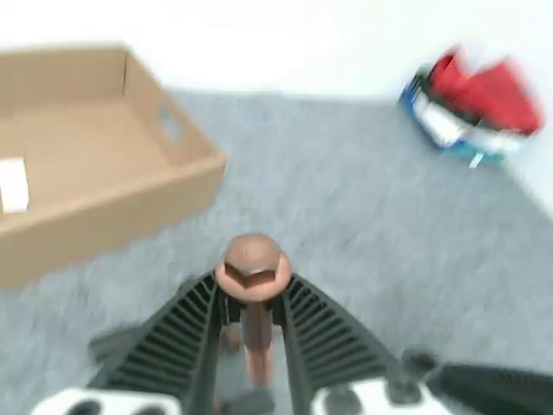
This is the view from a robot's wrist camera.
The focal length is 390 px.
Question: When you look at this photo, can you tell me which of the two, the point at <276, 254> or the point at <479, 239>, is positioned farther away from the camera that took it?
Answer: the point at <479, 239>

Question: Would you say the point at <199, 55> is behind the point at <117, 189>, depth-wise, from the camera's view?
Answer: yes

Question: What's the camera's distance to the point at <83, 57>?
Answer: 389 mm

Question: What's the straight distance from the point at <434, 145> over to the point at <117, 189>?
Answer: 519 mm

Question: Which lies at the greater depth: the point at <121, 77> or the point at <434, 145>?
Answer: the point at <434, 145>

